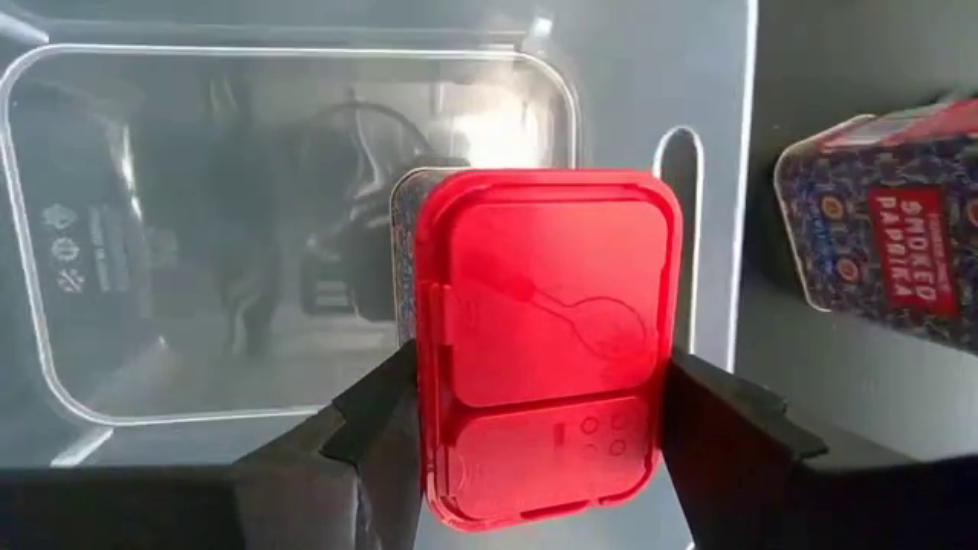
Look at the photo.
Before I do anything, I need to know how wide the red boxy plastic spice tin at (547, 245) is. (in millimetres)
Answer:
45 mm
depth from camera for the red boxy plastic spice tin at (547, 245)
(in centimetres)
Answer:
8.2 cm
